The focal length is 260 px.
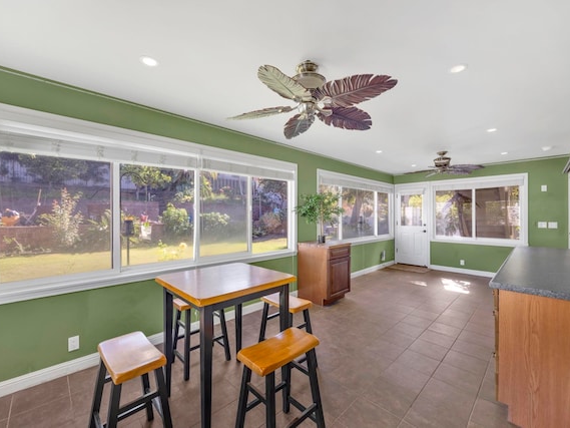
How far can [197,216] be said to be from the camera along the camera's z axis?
3130 mm

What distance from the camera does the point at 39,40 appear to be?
1.69m

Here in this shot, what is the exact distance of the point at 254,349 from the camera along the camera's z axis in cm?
152

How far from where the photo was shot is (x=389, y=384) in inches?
80.5

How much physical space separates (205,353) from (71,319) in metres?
1.56

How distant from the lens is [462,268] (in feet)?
18.8

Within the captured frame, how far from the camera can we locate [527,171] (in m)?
4.90

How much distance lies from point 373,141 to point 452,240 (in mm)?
3725

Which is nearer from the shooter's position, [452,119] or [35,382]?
[35,382]

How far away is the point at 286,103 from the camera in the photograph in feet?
8.44

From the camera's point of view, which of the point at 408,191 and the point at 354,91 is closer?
the point at 354,91

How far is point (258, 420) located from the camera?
1.72 m

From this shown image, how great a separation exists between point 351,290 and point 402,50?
12.4 feet

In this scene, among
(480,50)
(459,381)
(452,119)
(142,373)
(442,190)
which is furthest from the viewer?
(442,190)

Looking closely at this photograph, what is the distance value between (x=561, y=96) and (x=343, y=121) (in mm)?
2139

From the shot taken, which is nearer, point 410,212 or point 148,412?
point 148,412

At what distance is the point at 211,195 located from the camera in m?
3.27

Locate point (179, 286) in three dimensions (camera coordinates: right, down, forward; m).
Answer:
(-0.74, 0.51, 1.84)

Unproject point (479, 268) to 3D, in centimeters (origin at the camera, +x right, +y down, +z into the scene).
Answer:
(426, 118, 548)

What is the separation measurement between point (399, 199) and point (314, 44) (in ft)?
19.6

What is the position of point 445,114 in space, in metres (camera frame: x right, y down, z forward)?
(1.75, -1.08, 2.73)

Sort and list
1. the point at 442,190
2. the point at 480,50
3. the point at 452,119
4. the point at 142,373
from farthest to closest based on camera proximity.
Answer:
the point at 442,190, the point at 452,119, the point at 480,50, the point at 142,373

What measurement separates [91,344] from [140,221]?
1.19 metres
